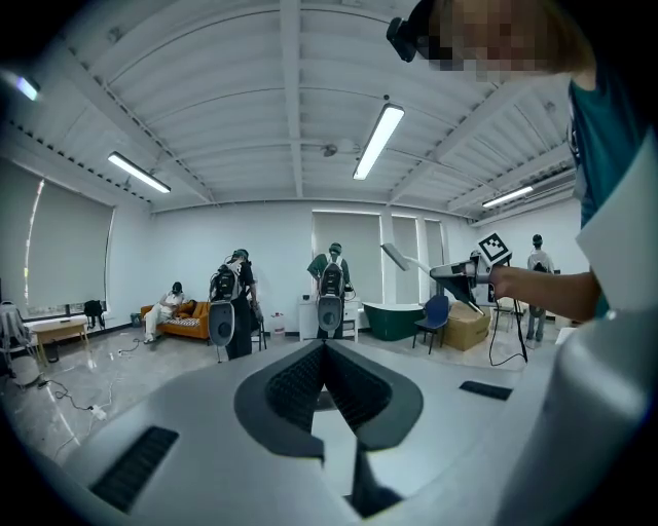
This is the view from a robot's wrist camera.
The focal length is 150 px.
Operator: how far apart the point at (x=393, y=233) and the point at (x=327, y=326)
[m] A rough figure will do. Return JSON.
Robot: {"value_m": 2.8}
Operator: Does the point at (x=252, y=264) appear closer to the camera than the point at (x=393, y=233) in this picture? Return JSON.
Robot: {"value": true}
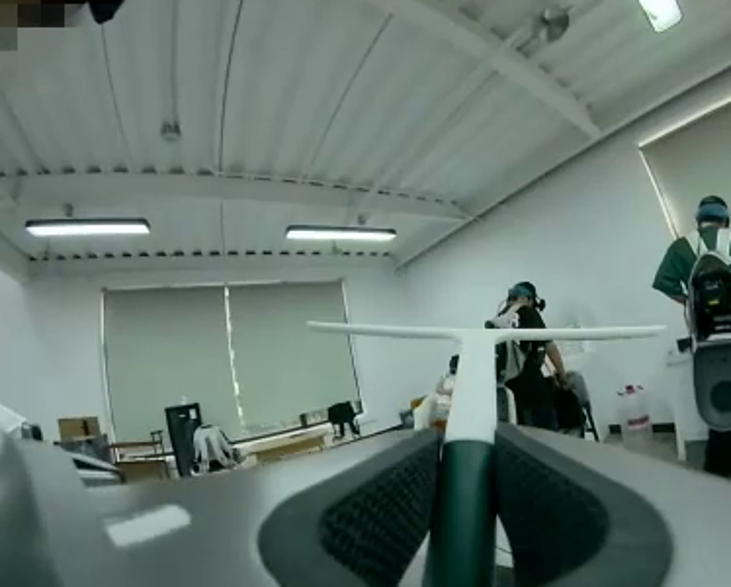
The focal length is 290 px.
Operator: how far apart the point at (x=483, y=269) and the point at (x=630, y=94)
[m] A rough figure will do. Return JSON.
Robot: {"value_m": 2.7}
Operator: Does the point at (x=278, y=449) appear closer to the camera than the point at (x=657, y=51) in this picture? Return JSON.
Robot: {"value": false}
